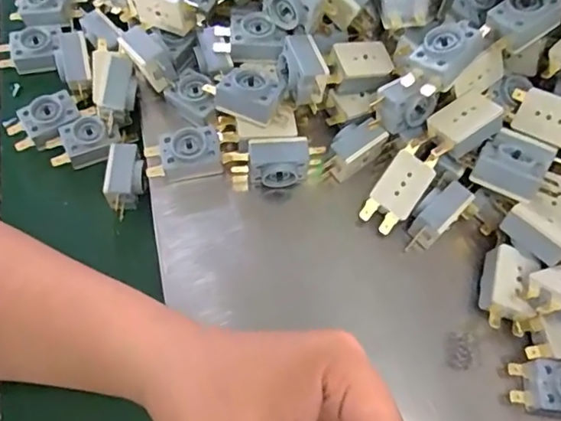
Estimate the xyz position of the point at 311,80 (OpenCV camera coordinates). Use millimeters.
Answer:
(19, -78, 318)

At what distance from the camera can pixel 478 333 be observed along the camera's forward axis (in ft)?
1.033

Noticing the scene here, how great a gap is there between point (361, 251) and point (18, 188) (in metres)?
0.238

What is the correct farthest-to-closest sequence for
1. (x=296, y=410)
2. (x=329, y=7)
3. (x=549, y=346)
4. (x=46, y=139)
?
(x=46, y=139)
(x=329, y=7)
(x=549, y=346)
(x=296, y=410)

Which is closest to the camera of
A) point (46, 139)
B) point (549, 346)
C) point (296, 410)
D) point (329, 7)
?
point (296, 410)

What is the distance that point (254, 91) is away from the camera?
320 millimetres

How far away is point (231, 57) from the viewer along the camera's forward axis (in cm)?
35.2

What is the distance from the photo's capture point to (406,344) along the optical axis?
0.307 metres

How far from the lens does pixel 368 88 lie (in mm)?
344

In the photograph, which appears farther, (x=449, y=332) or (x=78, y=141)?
(x=78, y=141)

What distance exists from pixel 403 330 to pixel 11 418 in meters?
0.232

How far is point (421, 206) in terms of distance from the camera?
0.317m

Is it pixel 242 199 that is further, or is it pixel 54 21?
pixel 54 21

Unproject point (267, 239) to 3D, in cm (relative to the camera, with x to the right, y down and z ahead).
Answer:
(-0.8, 1.8, 32.6)

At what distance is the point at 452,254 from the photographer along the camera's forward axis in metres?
0.334

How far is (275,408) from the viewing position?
204mm

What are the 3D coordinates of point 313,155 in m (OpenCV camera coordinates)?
(0.021, -0.035, 0.335)

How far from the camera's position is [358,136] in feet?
1.100

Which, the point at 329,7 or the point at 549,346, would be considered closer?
the point at 549,346

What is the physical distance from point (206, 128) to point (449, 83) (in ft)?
0.494

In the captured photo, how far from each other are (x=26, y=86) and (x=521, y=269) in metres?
0.367

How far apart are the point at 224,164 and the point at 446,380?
186 millimetres

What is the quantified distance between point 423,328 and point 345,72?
163 mm
